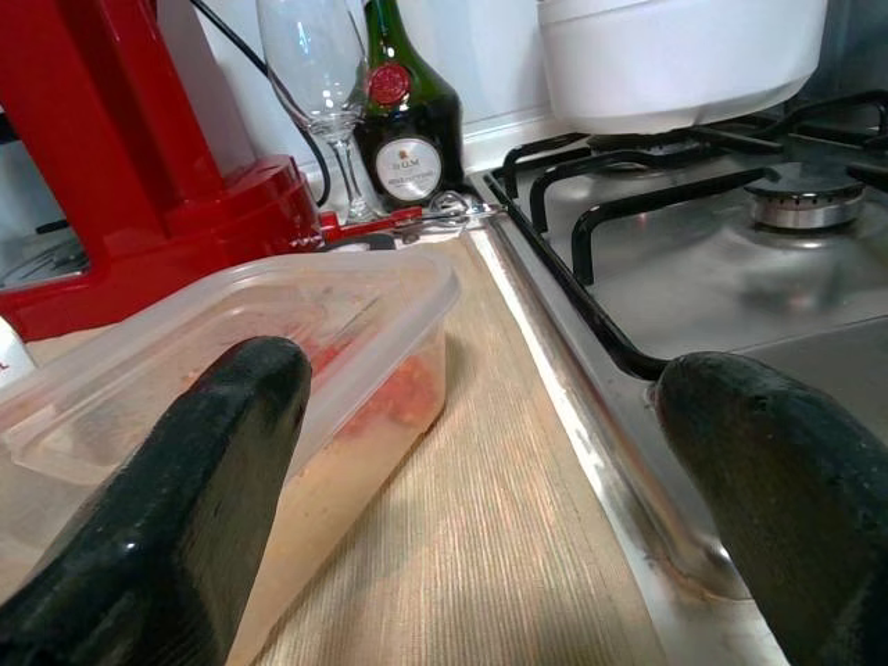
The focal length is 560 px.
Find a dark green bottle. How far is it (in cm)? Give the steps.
Location: (408, 135)
Opposite edges: (369, 105), (460, 103)
Size in pixels = sqrt((460 - 369)^2 + (105 - 103)^2) = 91 px
Actual size: about 8.0 cm
Depth = focal length * actual size / size in pixels = 560 * 8.0 / 91 = 49.2 cm
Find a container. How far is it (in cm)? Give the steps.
Location: (633, 65)
Opposite edges: (545, 67), (815, 67)
Size in pixels = 815 - 545 = 270 px
Actual size: about 17.9 cm
Depth = focal length * actual size / size in pixels = 560 * 17.9 / 270 = 37.1 cm
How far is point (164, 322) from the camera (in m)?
0.233
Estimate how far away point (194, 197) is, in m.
0.416
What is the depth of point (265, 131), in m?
0.541
